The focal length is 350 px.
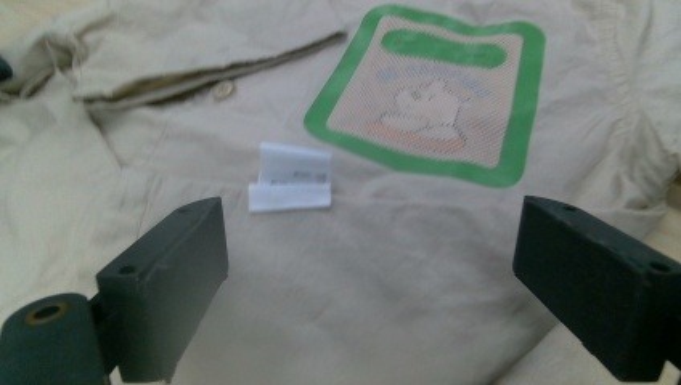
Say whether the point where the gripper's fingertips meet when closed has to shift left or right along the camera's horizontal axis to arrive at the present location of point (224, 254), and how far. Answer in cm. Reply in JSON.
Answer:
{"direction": "left", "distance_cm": 4.2}

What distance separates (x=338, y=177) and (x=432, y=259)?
0.048 meters

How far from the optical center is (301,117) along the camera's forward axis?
0.160m

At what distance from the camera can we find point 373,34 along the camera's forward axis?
18.7 centimetres

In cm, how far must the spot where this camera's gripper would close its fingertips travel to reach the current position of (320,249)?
2.4

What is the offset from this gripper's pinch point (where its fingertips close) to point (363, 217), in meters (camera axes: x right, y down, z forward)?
(0.000, 0.003, 0.016)

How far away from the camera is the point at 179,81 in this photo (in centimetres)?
17.6

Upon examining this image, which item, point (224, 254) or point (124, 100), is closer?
point (224, 254)

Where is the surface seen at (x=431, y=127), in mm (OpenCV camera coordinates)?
(40, -28, 152)

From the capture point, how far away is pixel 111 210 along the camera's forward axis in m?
0.140

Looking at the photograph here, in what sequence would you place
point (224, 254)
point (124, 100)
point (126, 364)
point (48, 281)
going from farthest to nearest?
1. point (124, 100)
2. point (48, 281)
3. point (224, 254)
4. point (126, 364)

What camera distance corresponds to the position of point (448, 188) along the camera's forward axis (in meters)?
0.133

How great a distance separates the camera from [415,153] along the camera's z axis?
14.6 centimetres

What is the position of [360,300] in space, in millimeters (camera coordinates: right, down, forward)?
(7, 36, 114)

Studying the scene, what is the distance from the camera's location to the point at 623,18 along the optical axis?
0.584ft

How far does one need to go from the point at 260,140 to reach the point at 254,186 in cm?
2.8

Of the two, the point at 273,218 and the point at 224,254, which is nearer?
the point at 224,254

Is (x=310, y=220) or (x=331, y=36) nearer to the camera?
(x=310, y=220)

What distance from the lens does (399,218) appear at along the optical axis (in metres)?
0.126

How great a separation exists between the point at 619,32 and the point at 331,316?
0.193 meters

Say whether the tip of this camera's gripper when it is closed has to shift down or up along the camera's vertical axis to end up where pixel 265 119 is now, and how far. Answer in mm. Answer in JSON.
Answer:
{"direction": "up", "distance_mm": 40}

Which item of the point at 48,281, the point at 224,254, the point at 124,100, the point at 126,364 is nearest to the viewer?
the point at 126,364

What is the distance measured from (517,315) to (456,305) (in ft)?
0.060

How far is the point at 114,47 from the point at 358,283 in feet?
0.643

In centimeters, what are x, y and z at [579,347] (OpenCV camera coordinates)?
(7.0, 4.5, 10.1)

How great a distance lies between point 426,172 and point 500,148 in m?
0.033

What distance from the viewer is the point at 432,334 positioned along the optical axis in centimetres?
10.7
